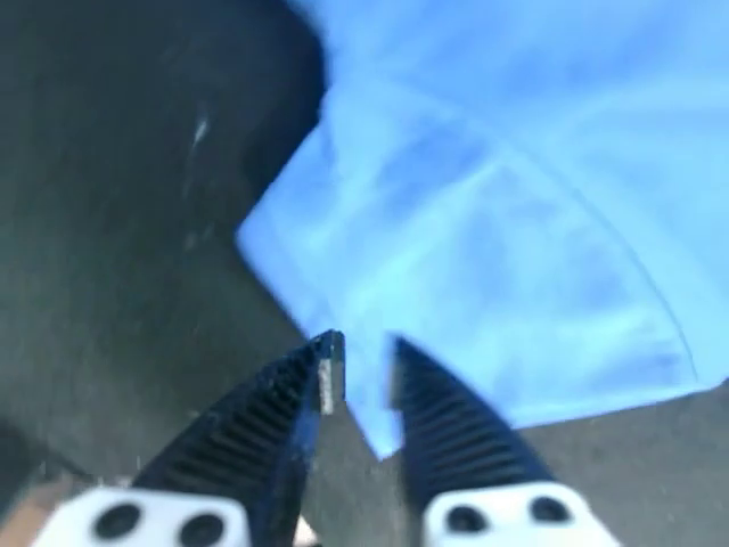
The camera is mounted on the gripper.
(1) Tell me how far it is between point (129, 319) and point (630, 58). Measure in cm. No need to be exact. Just the number.
Solution: 17
(2) Tell me how far it is between point (423, 214) and point (251, 407). Measure in cm. No need to be exact. Just the number.
Solution: 7
(3) Tell me how far it is between point (526, 284) and point (396, 169). Measure in cm. No need to be exact. Just the number.
Solution: 5
(4) Depth to point (129, 319), please. Measure in cm. No need to be exact. Just the number.
Solution: 18
(5) What's the range from the camera to point (112, 57), in cm? No need to be exact. Just the number.
Solution: 13
(6) Depth reading at point (251, 407), in cm? No need to be exact. Just the number.
Solution: 10
(7) Depth-wise, point (630, 58) or point (526, 284): which comes first?
Solution: point (630, 58)
